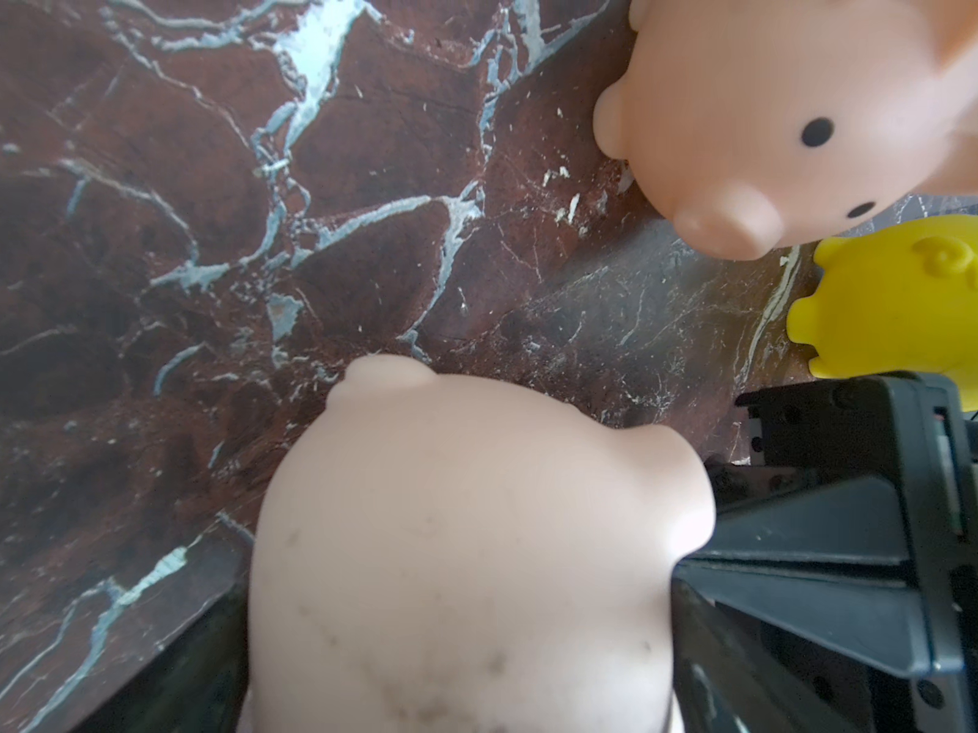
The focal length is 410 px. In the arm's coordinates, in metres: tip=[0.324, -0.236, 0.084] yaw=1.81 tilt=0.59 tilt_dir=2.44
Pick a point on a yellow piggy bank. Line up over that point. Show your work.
Yellow piggy bank: at (938, 303)
Spot straight below the gripper: (456, 597)
Offset right in the picture ≈ 0.284 m
Offset up in the picture ≈ 0.063 m
Picture right, in the arm's axes = (cos(yaw), sin(yaw)) = (cos(1.81), sin(1.81)) = (-0.237, 0.972)
Picture up, in the arm's axes = (-sin(yaw), cos(yaw)) = (-0.972, -0.237)
Move = offset right × picture right + offset up × picture up = 0.284 × (-0.237, 0.972) + 0.063 × (-0.972, -0.237) = (-0.129, 0.261) m
Goal = tip + move = (0.324, -0.236) + (-0.129, 0.261) = (0.195, 0.025) m
Distance to move = √((-0.129)² + 0.261²) = 0.291 m
Lined up before the move (within 0.02 m)? 0.291 ≥ 0.02, so no
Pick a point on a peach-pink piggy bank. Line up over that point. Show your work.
Peach-pink piggy bank: at (791, 113)
Spot straight below the gripper: (456, 597)
Offset right in the picture ≈ 0.099 m
Offset up in the picture ≈ 0.112 m
Picture right, in the arm's axes = (cos(yaw), sin(yaw)) = (cos(1.81), sin(1.81)) = (-0.237, 0.972)
Picture up, in the arm's axes = (-sin(yaw), cos(yaw)) = (-0.972, -0.237)
Move = offset right × picture right + offset up × picture up = 0.099 × (-0.237, 0.972) + 0.112 × (-0.972, -0.237) = (-0.132, 0.070) m
Goal = tip + move = (0.324, -0.236) + (-0.132, 0.070) = (0.192, -0.166) m
Distance to move = √((-0.132)² + 0.070²) = 0.149 m
Lined up before the move (within 0.02 m)? 0.149 ≥ 0.02, so no
